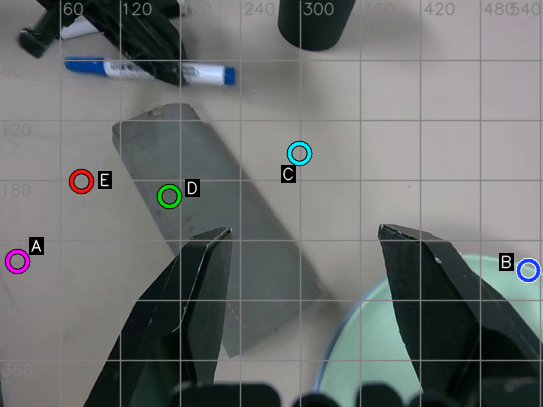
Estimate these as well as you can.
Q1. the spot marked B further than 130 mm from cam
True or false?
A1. True.

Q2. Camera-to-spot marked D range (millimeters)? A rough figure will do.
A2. 205

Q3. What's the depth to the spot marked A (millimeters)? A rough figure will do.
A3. 185

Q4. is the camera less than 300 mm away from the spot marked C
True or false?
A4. True.

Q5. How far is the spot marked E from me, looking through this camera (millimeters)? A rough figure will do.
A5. 210

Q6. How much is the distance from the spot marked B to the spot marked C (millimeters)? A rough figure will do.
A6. 153

